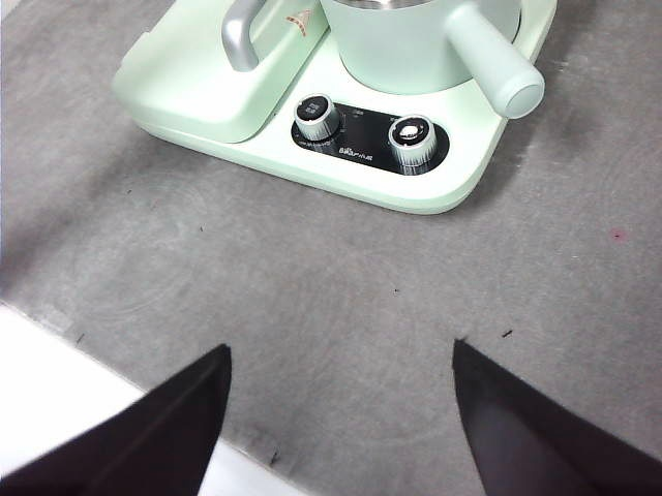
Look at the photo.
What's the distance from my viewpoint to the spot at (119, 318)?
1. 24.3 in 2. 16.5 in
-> 2
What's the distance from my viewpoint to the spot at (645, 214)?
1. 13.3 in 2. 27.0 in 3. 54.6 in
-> 1
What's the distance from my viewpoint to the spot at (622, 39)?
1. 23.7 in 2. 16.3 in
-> 2
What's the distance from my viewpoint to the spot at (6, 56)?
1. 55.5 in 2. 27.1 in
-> 2
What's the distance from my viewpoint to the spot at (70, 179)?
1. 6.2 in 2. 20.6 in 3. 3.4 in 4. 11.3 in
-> 2
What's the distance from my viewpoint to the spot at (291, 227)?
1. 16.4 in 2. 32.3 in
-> 1
